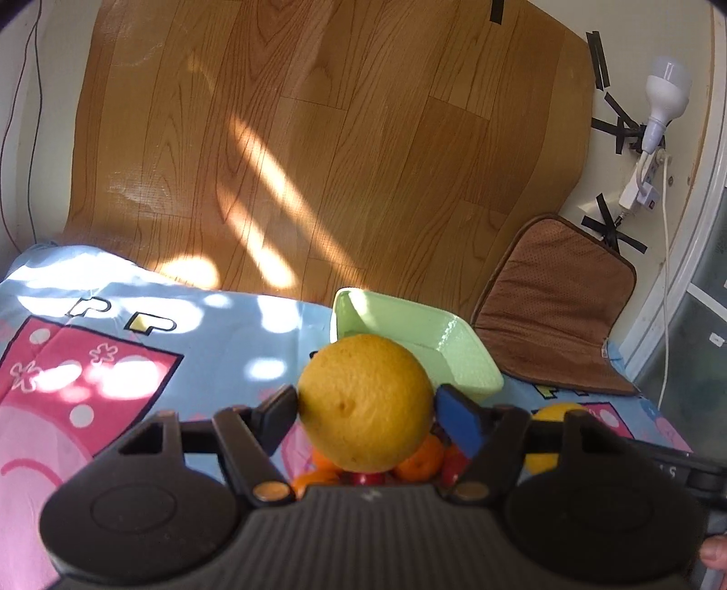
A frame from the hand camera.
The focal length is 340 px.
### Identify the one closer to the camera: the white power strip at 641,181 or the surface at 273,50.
I'd say the surface at 273,50.

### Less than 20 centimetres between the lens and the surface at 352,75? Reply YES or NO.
NO.

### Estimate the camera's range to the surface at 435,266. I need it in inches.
About 20.3 inches from the camera.

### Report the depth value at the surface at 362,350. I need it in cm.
It's 13.9 centimetres away.

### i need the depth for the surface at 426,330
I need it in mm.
Looks like 441 millimetres.

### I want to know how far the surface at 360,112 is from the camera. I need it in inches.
The depth is 14.6 inches.

